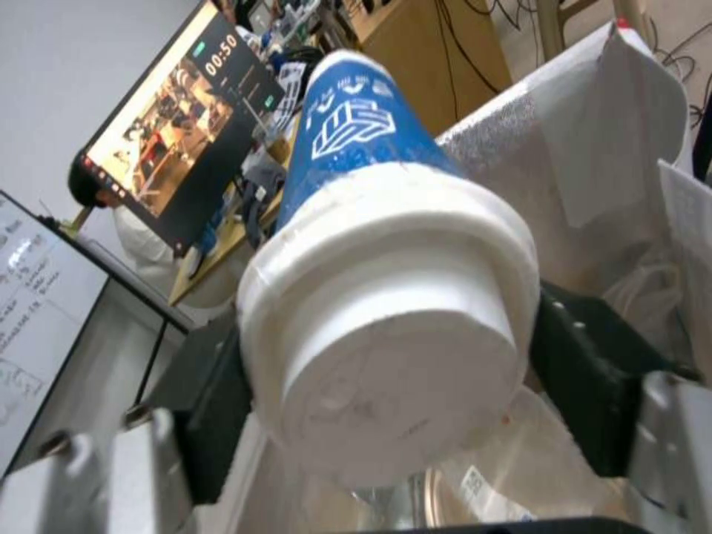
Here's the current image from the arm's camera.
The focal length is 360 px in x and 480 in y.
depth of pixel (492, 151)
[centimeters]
Around 30.7 centimeters.
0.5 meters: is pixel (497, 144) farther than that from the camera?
nope
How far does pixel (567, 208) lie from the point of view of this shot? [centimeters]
31.3 centimeters from the camera.
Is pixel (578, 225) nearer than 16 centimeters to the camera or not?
nope
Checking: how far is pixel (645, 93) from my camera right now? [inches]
Approximately 10.1 inches.
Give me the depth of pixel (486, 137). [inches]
11.9 inches, roughly.
